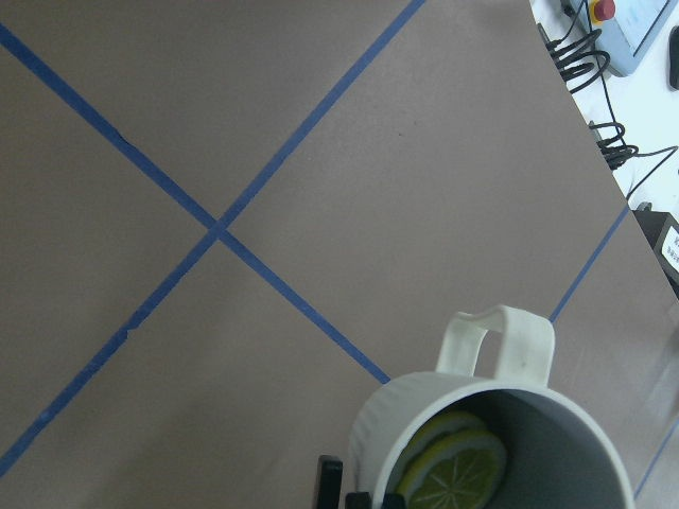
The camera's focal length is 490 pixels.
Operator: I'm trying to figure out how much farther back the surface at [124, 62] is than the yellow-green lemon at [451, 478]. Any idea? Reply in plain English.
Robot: The gap is 11.7cm.
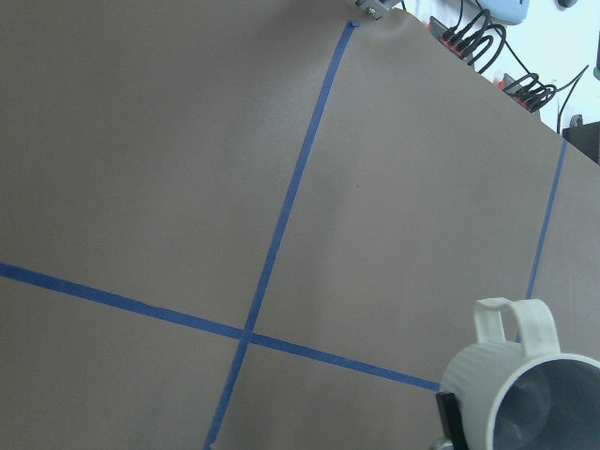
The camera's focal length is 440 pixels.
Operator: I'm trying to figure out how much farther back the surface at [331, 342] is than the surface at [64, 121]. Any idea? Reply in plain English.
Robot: The gap is 11.5cm.
